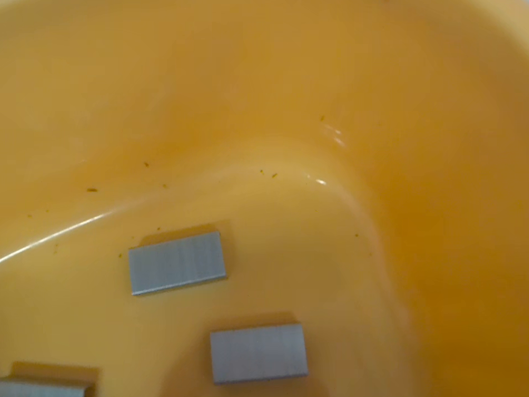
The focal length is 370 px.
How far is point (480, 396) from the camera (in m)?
0.09
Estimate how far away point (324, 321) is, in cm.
10.3
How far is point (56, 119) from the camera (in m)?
0.08
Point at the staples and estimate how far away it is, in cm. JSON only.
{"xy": [259, 354], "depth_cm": 9.8}
